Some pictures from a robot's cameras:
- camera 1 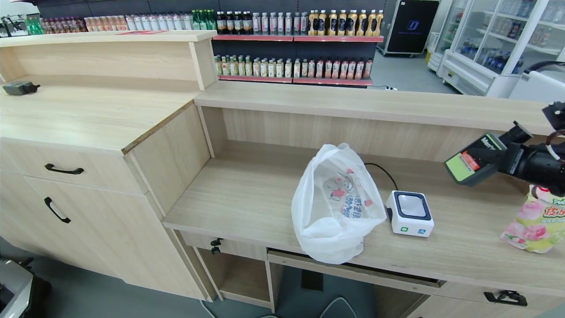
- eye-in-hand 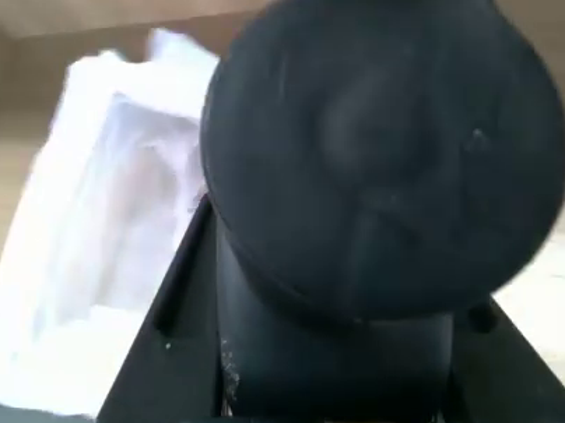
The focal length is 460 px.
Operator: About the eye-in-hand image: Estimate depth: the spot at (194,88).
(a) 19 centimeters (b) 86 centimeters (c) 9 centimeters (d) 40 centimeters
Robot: (d)
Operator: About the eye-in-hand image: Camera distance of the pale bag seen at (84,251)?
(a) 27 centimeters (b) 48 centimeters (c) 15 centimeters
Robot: (b)
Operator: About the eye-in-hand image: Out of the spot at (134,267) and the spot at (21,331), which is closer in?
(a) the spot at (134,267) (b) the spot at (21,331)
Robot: (b)
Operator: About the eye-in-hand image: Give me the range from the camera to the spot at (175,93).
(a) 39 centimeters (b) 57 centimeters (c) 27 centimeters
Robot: (a)
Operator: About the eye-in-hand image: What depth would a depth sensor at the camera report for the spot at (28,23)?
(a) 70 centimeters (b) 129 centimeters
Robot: (a)
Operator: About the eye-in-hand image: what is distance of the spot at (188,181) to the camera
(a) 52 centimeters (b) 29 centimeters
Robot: (a)
